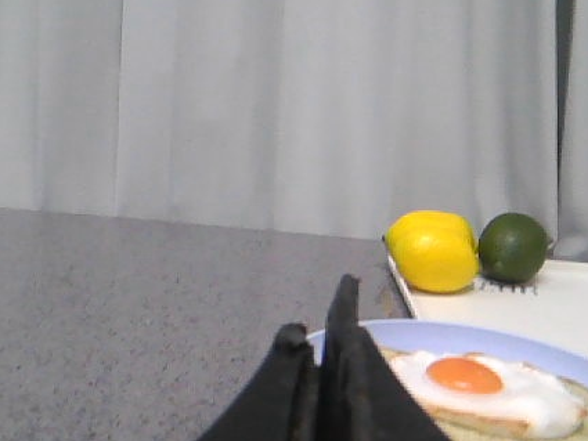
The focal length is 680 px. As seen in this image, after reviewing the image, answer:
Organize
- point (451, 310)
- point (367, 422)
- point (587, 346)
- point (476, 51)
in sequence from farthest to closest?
point (476, 51) → point (451, 310) → point (587, 346) → point (367, 422)

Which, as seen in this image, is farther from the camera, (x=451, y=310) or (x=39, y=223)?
(x=39, y=223)

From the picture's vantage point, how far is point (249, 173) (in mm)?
793

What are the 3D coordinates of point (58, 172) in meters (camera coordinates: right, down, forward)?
(-0.268, -0.055, 0.794)

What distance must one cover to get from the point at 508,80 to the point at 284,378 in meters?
0.731

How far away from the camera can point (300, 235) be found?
2.622 feet

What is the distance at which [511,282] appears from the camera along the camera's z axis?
0.654 meters

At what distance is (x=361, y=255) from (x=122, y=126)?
306mm

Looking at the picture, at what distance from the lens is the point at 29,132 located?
0.785 meters

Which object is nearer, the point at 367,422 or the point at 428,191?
the point at 367,422

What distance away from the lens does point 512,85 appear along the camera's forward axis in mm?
760

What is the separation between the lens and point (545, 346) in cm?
42.7

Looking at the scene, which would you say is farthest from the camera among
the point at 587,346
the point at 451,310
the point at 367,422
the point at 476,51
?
the point at 476,51

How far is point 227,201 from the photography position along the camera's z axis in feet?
2.628

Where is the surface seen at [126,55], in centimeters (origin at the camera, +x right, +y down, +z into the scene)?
(-18.3, -18.1, 76.0)

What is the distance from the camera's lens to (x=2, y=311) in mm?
505

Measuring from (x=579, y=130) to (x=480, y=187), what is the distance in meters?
0.127

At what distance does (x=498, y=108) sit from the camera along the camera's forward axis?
770 millimetres

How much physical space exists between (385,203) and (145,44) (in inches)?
12.76

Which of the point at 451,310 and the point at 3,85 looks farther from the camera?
the point at 3,85

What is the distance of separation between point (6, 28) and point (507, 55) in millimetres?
552

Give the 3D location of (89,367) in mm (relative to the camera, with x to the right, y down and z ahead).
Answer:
(-125, 90, 427)

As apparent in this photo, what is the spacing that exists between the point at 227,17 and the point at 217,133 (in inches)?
5.04
